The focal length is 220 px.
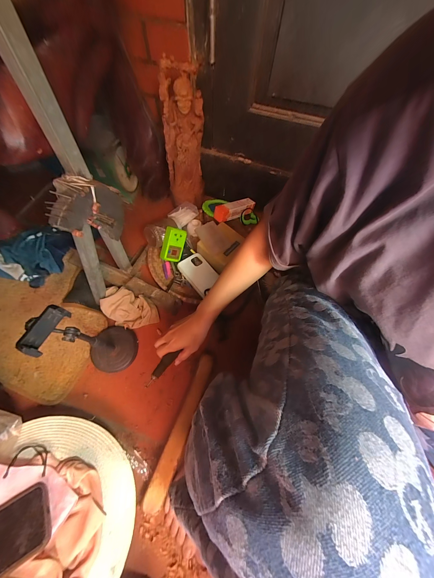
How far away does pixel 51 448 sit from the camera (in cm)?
39.2

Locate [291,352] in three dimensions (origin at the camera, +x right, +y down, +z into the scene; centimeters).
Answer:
(6.6, 5.6, 19.3)

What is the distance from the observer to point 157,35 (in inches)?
18.41

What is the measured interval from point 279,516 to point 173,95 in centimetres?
64.4

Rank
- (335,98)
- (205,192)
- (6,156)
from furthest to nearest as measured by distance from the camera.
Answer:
(205,192)
(335,98)
(6,156)

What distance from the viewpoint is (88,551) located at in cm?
32.8

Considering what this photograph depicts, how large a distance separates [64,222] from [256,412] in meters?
0.361

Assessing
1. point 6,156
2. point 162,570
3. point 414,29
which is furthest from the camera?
point 162,570

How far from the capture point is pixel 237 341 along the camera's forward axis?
564 mm

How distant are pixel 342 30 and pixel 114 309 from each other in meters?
0.720

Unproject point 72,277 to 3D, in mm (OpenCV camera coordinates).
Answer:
(-404, -33, 605)

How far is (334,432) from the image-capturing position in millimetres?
118

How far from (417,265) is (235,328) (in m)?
0.432

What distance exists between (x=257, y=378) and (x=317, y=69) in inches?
23.71

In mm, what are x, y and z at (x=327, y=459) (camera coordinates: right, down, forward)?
(56, 86, 109)

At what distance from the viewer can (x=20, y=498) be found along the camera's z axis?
337 millimetres

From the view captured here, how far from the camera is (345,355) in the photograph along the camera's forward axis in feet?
0.569

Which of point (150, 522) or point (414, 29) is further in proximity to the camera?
point (150, 522)

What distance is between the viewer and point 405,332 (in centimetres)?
20.4

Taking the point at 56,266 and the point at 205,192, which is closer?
the point at 56,266

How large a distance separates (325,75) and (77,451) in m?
0.876

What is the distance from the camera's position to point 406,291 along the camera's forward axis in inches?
7.54

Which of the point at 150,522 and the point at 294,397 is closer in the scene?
the point at 294,397
